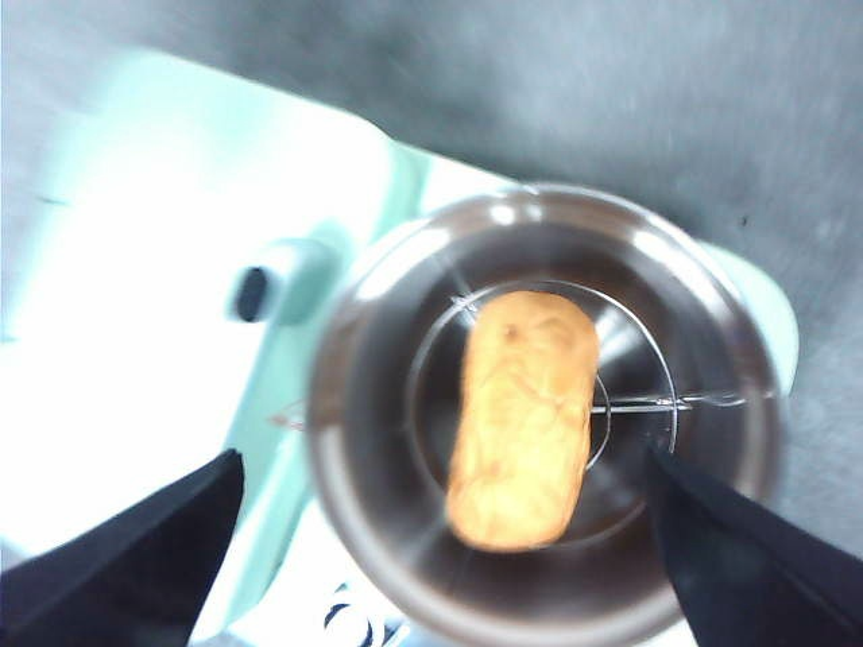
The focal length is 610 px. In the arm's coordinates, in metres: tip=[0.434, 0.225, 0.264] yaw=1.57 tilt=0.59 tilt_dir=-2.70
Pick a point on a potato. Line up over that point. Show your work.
Potato: pixel (531, 356)
Going straight down, the gripper lands at: (509, 449)
Error right in the image ~ 0.008 m
Error up in the image ~ 0.030 m
Image right, in the arm's axes = (cos(yaw), sin(yaw)) = (cos(1.57), sin(1.57)) = (0.001, 1.000)
Image up, in the arm's axes = (-sin(yaw), cos(yaw)) = (-1.000, 0.001)
Move = error right * image right + error up * image up = 0.008 * (0.001, 1.000) + 0.030 * (-1.000, 0.001) = (-0.030, 0.008) m
Target = tip + move = (0.434, 0.225) + (-0.030, 0.008) = (0.404, 0.233) m
Length of the move = sqrt((-0.030)**2 + 0.008**2) = 0.031 m
Lined up before moving (within 0.02 m)? 0.031 >= 0.02, so no
